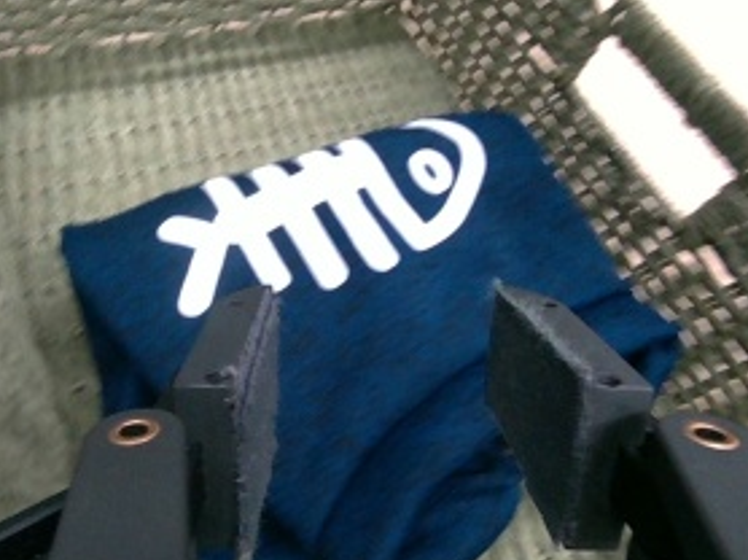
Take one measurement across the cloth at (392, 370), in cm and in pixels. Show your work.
Physical size ≈ 15.8 cm
Endpoints: (245, 175), (506, 521)
Size in pixels = √((506 - 245)² + (521 - 175)²) = 433 px
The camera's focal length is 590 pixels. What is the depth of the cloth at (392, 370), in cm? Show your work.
Distance from the camera = focal length · physical size / size in pixels = 590 · 15.8 / 433 = 21.5 cm
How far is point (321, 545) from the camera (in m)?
0.180
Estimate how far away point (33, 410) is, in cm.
18.1
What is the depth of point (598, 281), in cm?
24.0
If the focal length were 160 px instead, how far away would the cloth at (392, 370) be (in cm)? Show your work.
Distance from the camera = focal length · physical size / size in pixels = 160 · 15.8 / 433 = 5.8 cm
